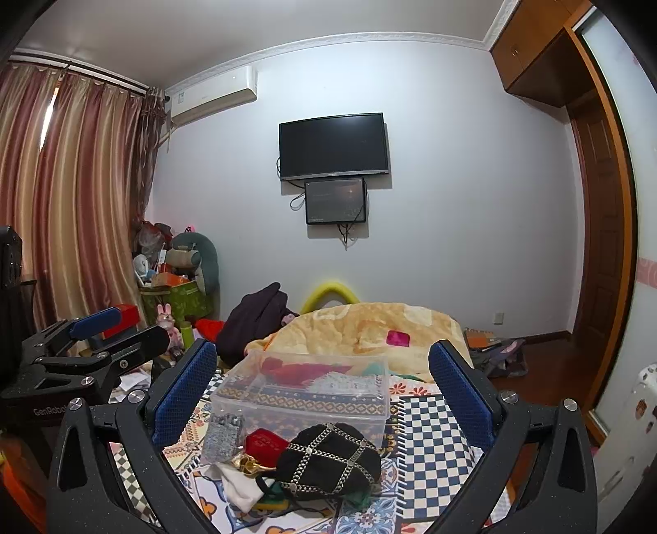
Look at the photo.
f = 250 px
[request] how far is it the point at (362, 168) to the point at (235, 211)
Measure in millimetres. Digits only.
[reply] 995
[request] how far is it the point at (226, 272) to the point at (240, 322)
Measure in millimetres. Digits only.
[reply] 998
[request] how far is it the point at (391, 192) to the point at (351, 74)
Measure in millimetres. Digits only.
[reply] 984
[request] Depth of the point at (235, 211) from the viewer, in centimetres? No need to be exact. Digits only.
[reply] 183
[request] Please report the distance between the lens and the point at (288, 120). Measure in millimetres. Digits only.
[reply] 1625
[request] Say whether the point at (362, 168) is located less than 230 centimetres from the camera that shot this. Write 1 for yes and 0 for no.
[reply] 1
